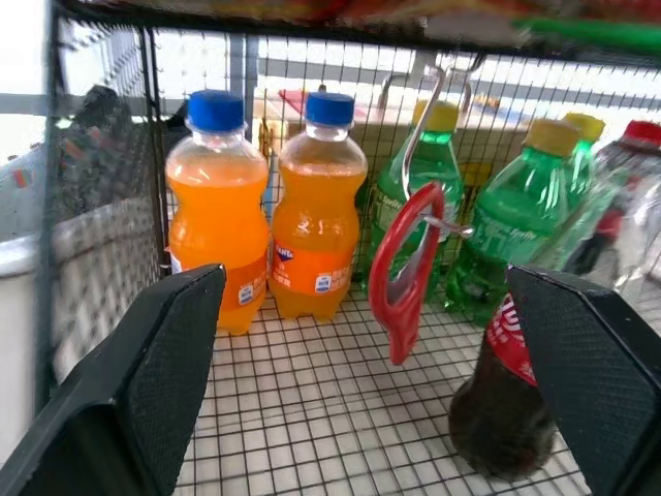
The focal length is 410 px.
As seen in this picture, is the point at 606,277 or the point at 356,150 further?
the point at 356,150

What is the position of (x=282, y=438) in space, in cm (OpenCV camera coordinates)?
(-2.7, 10.7, 22.7)

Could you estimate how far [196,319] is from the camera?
0.269 ft

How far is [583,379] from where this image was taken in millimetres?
72

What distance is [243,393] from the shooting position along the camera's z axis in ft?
0.81

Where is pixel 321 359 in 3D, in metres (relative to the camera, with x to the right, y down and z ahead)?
(-0.006, 0.076, 0.279)

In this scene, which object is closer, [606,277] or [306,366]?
[606,277]

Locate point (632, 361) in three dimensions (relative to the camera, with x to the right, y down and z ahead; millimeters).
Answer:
(46, 17, 62)

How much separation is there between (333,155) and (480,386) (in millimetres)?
158

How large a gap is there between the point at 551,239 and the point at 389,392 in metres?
0.14

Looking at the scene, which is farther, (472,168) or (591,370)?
(472,168)

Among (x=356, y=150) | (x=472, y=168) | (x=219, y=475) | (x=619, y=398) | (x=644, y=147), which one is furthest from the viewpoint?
(x=472, y=168)

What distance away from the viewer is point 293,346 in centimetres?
28.7

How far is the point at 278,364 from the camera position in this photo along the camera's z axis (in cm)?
27.2

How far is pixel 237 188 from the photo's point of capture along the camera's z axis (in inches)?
9.06

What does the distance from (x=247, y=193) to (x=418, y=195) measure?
0.330ft

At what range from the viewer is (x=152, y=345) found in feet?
0.21

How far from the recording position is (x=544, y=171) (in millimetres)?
272

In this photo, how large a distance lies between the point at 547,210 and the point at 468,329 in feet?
0.36

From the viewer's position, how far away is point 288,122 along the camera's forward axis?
0.31 m

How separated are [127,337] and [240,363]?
0.705 ft

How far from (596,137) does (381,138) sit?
0.16m

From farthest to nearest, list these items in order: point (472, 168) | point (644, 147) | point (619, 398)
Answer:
1. point (472, 168)
2. point (644, 147)
3. point (619, 398)
